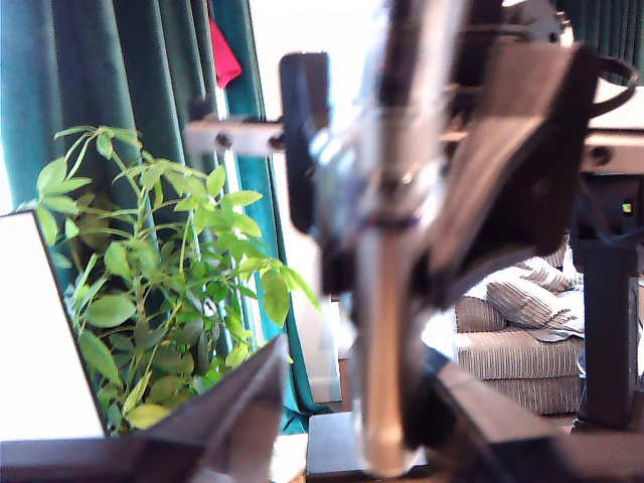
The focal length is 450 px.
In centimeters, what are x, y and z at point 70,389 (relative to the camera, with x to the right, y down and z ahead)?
(-26.0, 13.8, 45.4)

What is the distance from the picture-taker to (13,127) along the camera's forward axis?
0.74 meters

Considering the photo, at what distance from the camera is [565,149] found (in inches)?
5.16

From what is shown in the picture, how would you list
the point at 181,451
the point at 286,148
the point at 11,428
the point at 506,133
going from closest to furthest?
1. the point at 181,451
2. the point at 506,133
3. the point at 286,148
4. the point at 11,428

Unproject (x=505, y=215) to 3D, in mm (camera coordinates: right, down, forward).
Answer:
(53, -11, 139)

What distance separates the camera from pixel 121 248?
0.62 metres

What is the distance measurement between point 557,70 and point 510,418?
93 mm

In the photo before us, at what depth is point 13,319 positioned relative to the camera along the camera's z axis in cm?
40.6

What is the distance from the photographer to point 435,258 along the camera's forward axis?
0.09m

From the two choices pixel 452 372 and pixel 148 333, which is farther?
pixel 148 333

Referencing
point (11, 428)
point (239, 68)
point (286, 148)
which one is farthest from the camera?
point (239, 68)

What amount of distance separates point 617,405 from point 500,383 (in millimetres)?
1781

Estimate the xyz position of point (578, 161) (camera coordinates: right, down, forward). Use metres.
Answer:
(0.070, -0.026, 0.132)

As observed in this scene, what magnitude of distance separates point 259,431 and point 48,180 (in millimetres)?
613

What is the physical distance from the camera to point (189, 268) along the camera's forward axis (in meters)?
0.71

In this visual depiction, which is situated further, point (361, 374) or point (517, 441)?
point (361, 374)

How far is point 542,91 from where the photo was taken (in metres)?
0.12

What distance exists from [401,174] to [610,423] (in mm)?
509

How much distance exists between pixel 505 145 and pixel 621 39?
9.762 feet

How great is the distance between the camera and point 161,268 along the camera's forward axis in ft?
2.21

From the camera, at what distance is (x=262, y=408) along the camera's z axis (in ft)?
0.34

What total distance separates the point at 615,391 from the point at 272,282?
1.366 feet

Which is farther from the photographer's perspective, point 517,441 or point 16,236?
point 16,236
